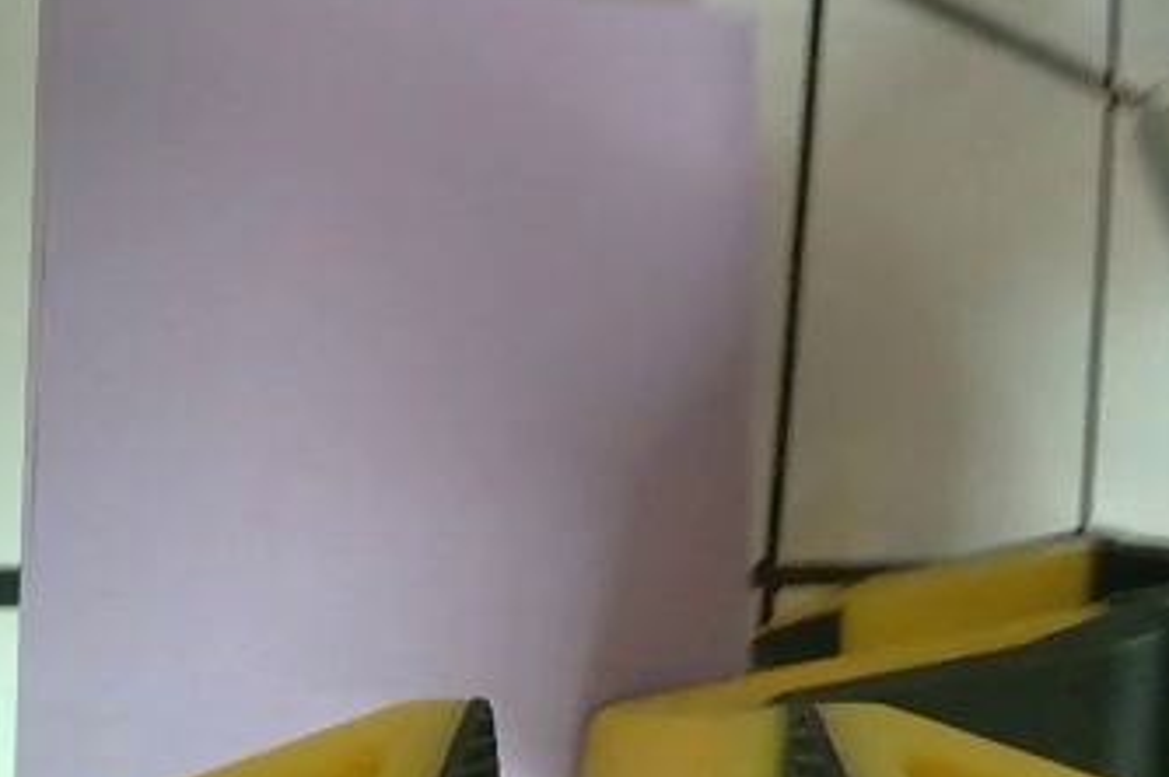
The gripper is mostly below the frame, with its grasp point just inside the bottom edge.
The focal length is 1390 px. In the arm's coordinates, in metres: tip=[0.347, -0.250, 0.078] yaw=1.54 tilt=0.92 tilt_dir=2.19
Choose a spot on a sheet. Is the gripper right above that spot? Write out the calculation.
Sheet: at (390, 358)
Spot straight below the gripper: (150, 608)
Error right in the image ≈ 0.029 m
Error up in the image ≈ 0.025 m
Image right, in the arm's axes = (cos(yaw), sin(yaw)) = (cos(1.54), sin(1.54)) = (0.031, 1.000)
Image up, in the arm's axes = (-sin(yaw), cos(yaw)) = (-1.000, 0.031)
Move = error right · image right + error up · image up = 0.029 · (0.031, 1.000) + 0.025 · (-1.000, 0.031) = (-0.024, 0.030) m
Target = tip + move = (0.347, -0.250) + (-0.024, 0.030) = (0.323, -0.220) m
Distance to move = √((-0.024)² + 0.030²) = 0.038 m
Lined up (within 0.02 m)? 0.038 ≥ 0.02, so no
